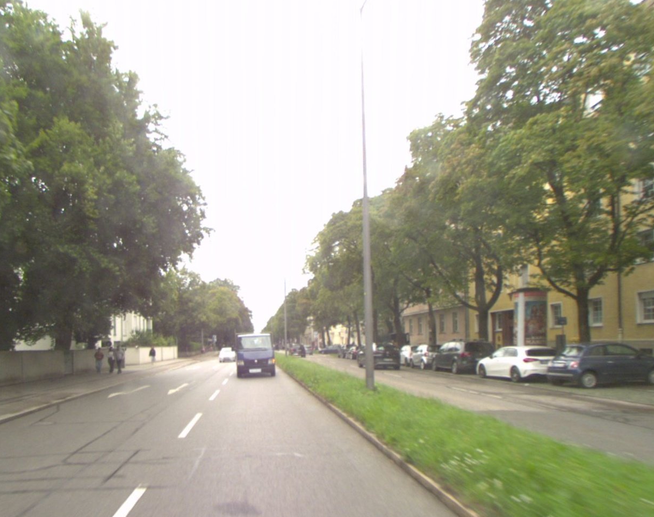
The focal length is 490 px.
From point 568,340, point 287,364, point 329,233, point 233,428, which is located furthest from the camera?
point 329,233

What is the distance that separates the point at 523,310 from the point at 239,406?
16.4 m

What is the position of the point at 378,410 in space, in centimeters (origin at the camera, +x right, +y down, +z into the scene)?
(91, 289, 922)

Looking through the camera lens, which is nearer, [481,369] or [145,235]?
[145,235]

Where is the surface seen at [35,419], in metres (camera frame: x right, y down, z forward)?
(-7.58, 4.08, 11.18)

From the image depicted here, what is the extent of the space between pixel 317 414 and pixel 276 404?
2.13 metres

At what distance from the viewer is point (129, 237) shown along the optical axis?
716 inches

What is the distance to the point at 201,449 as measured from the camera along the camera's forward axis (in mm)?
7332

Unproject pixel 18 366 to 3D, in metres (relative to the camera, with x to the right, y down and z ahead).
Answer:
(-13.26, 4.46, 18.67)

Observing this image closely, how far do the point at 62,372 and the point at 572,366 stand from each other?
74.4 feet

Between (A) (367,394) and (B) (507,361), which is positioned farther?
(B) (507,361)

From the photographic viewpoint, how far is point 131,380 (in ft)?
78.5

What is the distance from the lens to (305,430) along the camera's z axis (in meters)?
9.05

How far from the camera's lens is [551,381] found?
18.0 metres

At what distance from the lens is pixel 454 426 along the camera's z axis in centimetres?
675

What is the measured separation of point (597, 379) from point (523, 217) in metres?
6.15

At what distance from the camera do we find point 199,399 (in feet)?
46.2

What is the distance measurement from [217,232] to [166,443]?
15358 millimetres

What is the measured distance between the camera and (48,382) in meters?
20.6

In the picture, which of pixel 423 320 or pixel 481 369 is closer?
pixel 481 369

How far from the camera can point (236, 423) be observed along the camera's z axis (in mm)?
9828

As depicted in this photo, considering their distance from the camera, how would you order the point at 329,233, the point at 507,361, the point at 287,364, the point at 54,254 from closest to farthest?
1. the point at 54,254
2. the point at 507,361
3. the point at 287,364
4. the point at 329,233

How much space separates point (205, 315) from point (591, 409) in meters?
63.4
